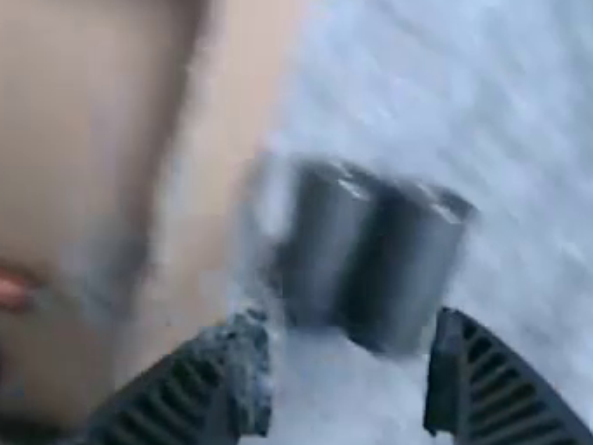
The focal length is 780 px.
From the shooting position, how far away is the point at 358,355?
0.188 meters

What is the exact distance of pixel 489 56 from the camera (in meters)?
0.165

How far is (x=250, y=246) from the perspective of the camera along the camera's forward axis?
193mm

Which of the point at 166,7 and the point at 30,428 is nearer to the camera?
the point at 166,7

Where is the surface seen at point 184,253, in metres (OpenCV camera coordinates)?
(-0.022, 0.006, 0.158)

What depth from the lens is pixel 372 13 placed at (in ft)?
0.566

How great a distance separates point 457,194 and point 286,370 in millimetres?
62

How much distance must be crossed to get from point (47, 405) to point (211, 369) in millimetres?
118

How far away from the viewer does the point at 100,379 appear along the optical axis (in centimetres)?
20.9

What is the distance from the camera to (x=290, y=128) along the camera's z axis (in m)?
0.183

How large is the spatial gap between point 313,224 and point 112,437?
78 millimetres

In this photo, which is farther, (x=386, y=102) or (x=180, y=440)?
(x=386, y=102)

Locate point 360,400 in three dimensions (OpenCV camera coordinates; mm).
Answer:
(15, 43, 190)

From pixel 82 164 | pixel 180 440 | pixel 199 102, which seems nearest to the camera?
pixel 180 440

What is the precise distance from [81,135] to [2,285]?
4.1cm

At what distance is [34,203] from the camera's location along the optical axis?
0.207 meters

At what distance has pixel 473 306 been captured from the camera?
0.575ft
